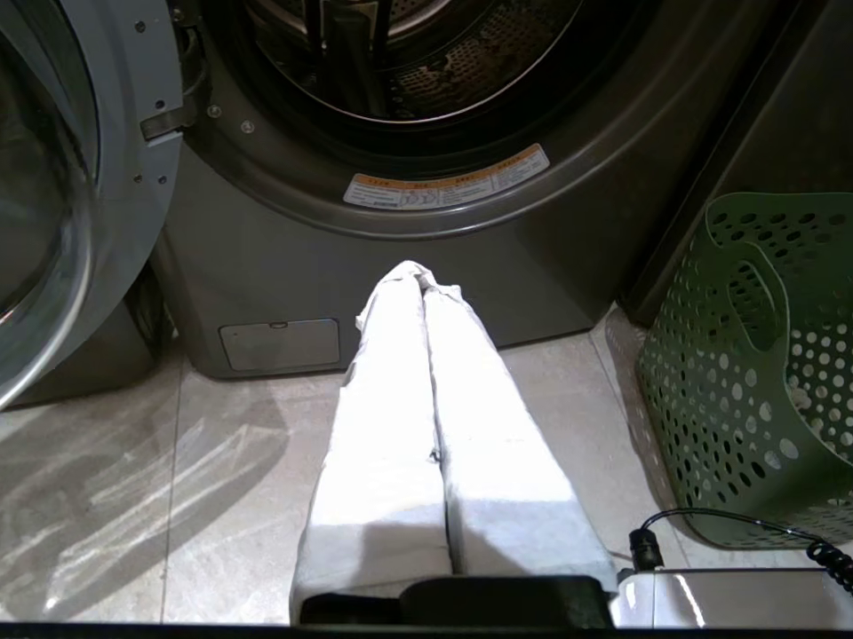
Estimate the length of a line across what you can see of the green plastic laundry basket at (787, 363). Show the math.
Actual size ≈ 39.4 cm
Edge pixels: (787, 194), (787, 524)
Size in pixels = 524 − 194 = 330 px
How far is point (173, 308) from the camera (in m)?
0.744
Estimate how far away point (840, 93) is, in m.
0.609
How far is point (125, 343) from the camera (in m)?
0.798
